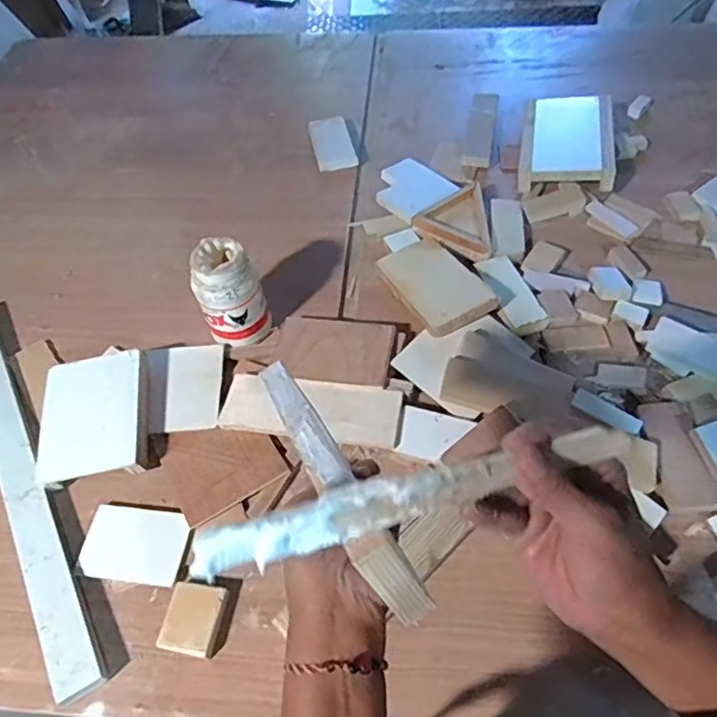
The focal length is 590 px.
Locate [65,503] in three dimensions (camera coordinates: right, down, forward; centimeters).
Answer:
(-32.6, 16.1, 66.2)

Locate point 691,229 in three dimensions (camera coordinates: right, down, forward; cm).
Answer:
(47.1, -18.2, 84.0)

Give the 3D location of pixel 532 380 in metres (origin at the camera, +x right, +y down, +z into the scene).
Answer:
(0.198, 0.025, 0.674)

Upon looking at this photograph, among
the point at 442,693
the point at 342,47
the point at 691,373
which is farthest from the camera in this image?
the point at 342,47

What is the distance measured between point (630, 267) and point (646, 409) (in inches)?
9.03

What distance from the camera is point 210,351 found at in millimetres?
743

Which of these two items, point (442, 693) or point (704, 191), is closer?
point (442, 693)

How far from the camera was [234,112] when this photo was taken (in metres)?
1.08

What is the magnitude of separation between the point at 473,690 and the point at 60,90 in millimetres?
1290

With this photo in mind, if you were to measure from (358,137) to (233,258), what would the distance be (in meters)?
0.46

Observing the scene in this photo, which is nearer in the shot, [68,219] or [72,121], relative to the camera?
[68,219]

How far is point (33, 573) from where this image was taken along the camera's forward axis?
23.68 inches

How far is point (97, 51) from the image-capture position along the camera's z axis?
131.1 centimetres

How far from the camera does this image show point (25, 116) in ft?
3.76

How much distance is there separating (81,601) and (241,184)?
637 millimetres

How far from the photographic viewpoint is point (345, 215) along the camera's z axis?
901 mm

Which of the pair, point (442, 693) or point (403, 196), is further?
point (403, 196)

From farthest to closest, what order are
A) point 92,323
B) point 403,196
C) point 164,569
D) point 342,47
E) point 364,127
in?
point 342,47, point 364,127, point 403,196, point 92,323, point 164,569

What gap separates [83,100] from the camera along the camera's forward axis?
1.17 meters

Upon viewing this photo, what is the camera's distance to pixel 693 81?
40.70 inches

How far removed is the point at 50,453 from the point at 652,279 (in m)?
0.77

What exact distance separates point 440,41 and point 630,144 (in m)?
0.49

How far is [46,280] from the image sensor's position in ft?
2.84
